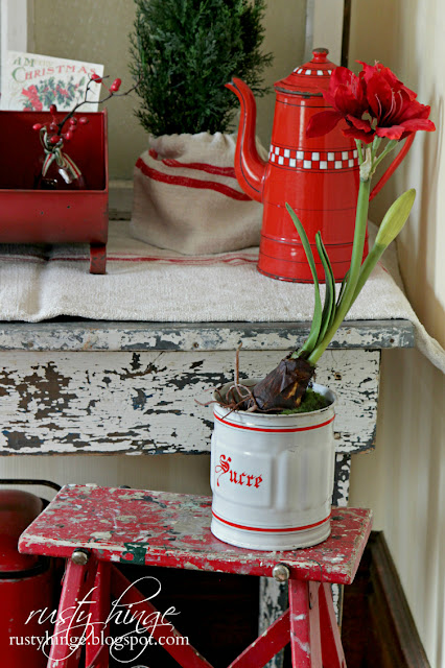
[request] Find the real distance, not the image one, between the red berry sprig at [57, 127] and the burlap sack at [192, 196]. Use a full sentence.
[reply] The distance from the red berry sprig at [57, 127] to the burlap sack at [192, 196] is 0.7 feet.
[request] From the camera, how far is the burlap sack at [192, 196]? Use a full sentence.
[reply] The burlap sack at [192, 196] has a depth from the camera of 5.5 feet.
[request] Let me know the depth of the coffee pot lid at [308, 76]. Use a full sentence.
[reply] The distance between the lens and the coffee pot lid at [308, 76] is 5.0 feet.
